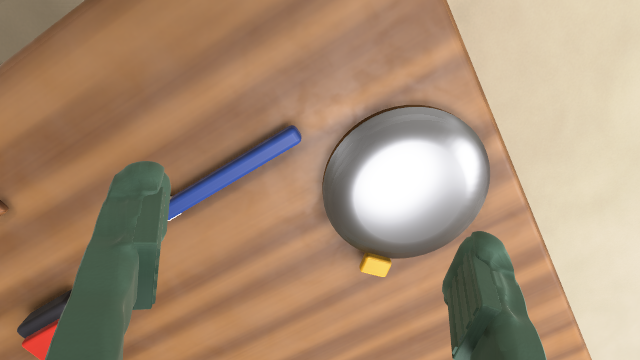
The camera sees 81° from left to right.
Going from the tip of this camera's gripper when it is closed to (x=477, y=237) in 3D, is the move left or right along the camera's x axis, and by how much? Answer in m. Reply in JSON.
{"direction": "right", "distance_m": 0.055}

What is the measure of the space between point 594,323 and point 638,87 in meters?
0.962

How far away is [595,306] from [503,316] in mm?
1792

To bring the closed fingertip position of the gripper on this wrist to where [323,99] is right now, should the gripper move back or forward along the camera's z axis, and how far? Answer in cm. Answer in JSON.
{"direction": "forward", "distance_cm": 18.3}

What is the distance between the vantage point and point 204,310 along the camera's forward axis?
0.408 metres

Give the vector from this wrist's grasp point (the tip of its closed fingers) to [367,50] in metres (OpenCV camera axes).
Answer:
(0.040, -0.123, 0.168)

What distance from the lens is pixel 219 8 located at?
0.936ft

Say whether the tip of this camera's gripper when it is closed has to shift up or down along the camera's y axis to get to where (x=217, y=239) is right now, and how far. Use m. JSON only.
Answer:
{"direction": "down", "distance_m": 0.040}

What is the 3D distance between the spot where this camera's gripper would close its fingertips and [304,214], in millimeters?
230

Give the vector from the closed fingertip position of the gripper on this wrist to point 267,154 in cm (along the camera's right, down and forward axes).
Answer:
(-4.3, -4.0, 18.5)

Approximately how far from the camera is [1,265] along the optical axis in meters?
0.373

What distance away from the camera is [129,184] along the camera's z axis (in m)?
0.109

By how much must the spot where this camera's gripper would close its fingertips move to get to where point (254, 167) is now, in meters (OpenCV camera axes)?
(-0.055, -0.029, 0.190)

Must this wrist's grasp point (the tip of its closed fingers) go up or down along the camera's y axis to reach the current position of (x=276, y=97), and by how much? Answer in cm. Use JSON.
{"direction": "up", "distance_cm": 8.8}

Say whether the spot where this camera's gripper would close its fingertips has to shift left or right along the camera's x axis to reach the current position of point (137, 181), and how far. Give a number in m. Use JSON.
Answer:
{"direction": "left", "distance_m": 0.052}

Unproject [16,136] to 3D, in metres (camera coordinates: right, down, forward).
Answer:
(-0.258, -0.037, 0.319)

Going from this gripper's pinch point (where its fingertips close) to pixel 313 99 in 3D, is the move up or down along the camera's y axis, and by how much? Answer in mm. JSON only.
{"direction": "up", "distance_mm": 87}

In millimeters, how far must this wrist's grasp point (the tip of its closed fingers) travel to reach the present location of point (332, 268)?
269

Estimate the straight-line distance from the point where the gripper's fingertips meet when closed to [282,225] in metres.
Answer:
0.238

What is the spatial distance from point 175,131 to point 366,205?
0.589 feet
